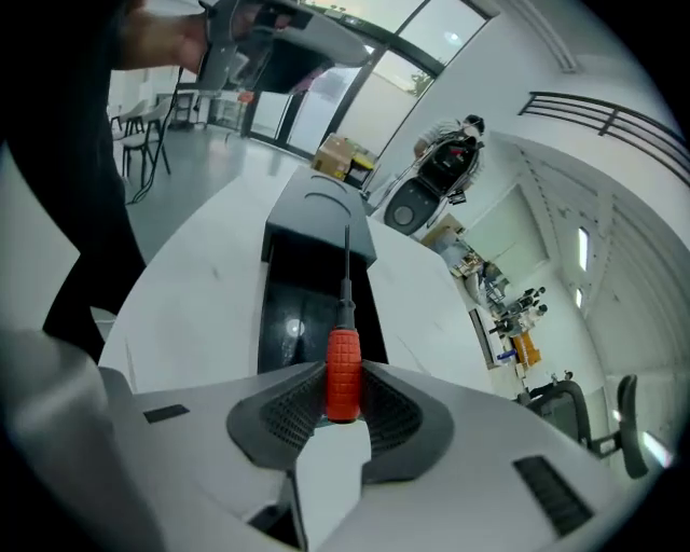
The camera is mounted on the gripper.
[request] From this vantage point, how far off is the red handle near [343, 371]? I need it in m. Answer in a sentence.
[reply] Looking through the camera, the red handle near [343, 371] is about 0.09 meters away.
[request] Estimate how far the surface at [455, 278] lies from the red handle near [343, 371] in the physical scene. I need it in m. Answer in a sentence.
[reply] The distance separating the red handle near [343, 371] and the surface at [455, 278] is roughly 4.63 meters.
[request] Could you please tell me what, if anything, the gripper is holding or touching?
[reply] The gripper is holding a screwdriver by its red handle.
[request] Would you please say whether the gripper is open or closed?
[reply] The gripper's fingers are closed around an object.
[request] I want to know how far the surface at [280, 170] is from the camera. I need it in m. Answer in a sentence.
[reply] Looking through the camera, the surface at [280, 170] is about 2.20 meters away.
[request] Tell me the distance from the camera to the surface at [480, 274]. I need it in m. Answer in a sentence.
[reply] The distance from the camera to the surface at [480, 274] comes out to 3.85 meters.
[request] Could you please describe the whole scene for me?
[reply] This is a fisheye view of a bright indoor room, with a gripper holding a red-handled screwdriver over a white table that has a dark, open container on it. A person in dark clothing stands on the left with a hand on a grey device, and another person is further back. Chairs, cardboard boxes, large windows and cluttered work surfaces can be seen around the room.
